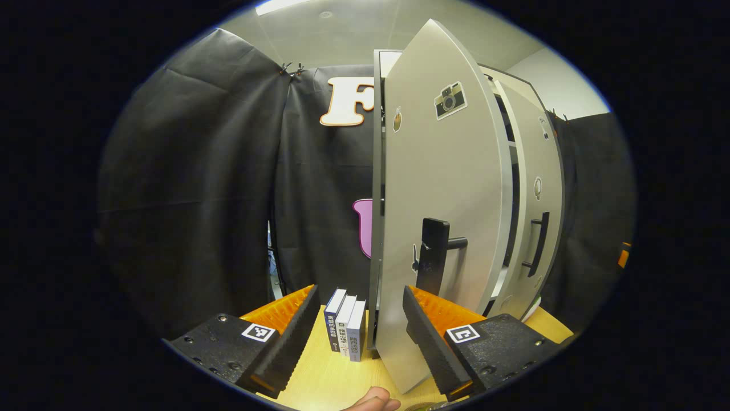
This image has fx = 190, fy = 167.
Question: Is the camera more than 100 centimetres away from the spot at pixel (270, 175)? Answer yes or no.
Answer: no

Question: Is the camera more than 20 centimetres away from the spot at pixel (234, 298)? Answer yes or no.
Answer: yes

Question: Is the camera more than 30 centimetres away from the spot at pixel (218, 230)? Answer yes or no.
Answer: yes

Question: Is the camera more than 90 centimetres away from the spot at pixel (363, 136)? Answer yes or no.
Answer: no

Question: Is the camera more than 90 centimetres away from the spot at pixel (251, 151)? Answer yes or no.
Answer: no

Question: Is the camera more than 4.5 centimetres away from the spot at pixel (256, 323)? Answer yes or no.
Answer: yes

